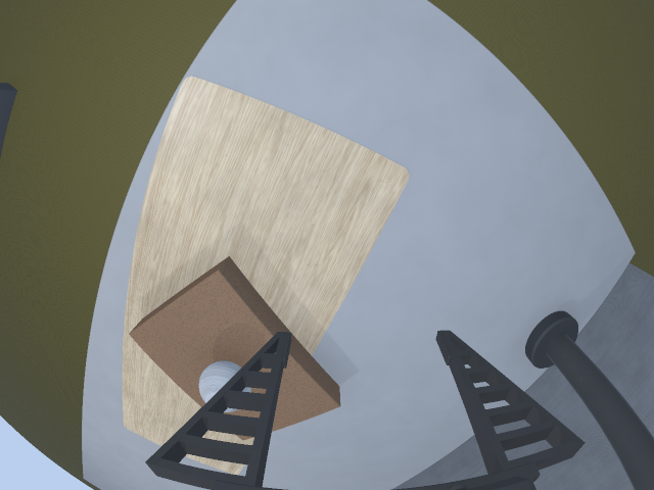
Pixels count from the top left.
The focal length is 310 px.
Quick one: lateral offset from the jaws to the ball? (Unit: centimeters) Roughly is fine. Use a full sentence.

The side-to-side move that centers the gripper on the ball is 13 cm to the left.

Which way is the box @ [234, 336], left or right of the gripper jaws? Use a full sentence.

Horizontally, the box is offset from the gripper to the left.

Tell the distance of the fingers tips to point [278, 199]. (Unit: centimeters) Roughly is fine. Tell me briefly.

Distance from the fingertips to point [278, 199]: 19 cm.

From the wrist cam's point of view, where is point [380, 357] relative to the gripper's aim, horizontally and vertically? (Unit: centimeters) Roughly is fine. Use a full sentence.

The in-plane displacement between the gripper axis and point [380, 357] amounts to 4 cm to the right and 17 cm down.

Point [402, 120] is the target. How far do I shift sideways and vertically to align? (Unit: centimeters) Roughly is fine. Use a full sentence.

In the plane perpendicular to the gripper's axis, the tool must move to align with point [402, 120] by 5 cm to the right and 10 cm up.

